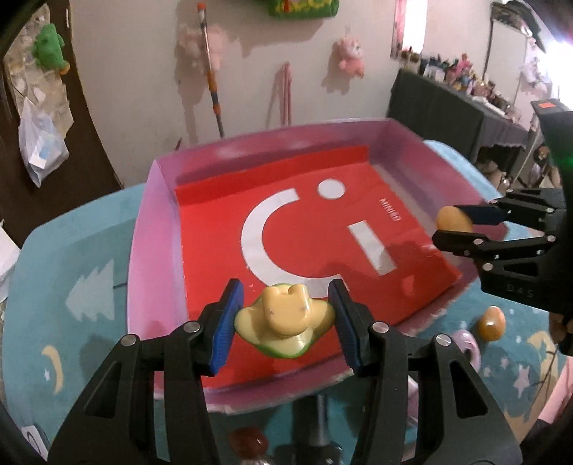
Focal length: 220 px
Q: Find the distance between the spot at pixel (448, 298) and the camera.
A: Approximately 14.1cm.
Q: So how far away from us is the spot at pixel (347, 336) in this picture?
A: Approximately 7.7cm.
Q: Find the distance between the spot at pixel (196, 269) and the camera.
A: Approximately 19.3cm.
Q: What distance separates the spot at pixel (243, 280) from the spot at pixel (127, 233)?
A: Approximately 16.7cm.
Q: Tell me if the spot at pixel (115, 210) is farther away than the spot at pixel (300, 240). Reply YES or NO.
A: YES.
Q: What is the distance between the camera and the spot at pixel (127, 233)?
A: Approximately 22.3cm.
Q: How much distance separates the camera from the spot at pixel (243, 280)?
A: Approximately 18.7cm.
